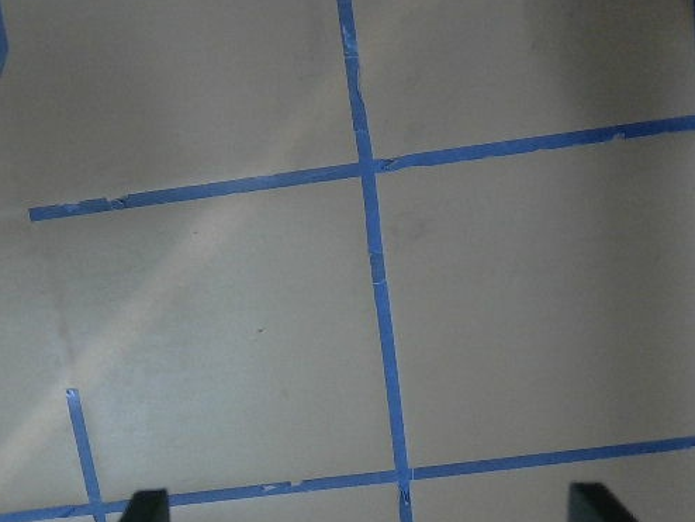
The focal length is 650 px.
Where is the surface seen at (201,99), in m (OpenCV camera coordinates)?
(-0.103, -0.114, 0.458)

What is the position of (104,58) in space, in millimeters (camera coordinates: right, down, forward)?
(-170, -142, 452)

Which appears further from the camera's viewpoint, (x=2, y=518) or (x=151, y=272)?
(x=2, y=518)

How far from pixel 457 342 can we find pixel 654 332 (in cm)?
14.5

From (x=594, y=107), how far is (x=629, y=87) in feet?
0.087

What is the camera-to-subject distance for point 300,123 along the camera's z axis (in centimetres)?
46.2

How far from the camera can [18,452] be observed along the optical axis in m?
0.506

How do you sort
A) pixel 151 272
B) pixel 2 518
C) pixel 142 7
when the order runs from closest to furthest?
pixel 142 7
pixel 151 272
pixel 2 518

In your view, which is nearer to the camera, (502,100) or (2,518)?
(502,100)

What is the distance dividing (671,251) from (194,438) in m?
0.382

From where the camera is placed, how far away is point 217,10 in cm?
44.8

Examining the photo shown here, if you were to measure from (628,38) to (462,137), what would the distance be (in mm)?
128

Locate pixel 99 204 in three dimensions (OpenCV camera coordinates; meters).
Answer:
(-0.181, -0.041, 0.471)

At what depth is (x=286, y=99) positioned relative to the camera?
1.506ft

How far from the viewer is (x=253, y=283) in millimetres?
483

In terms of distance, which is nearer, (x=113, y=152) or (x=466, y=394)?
(x=113, y=152)

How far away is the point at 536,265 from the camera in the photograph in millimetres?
483

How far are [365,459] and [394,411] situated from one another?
0.046 meters

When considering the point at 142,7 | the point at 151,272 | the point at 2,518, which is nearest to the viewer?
the point at 142,7

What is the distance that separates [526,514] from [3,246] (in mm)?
451

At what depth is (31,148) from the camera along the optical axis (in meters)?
0.463

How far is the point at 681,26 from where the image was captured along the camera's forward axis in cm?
45.4

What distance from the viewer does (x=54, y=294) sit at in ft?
1.585
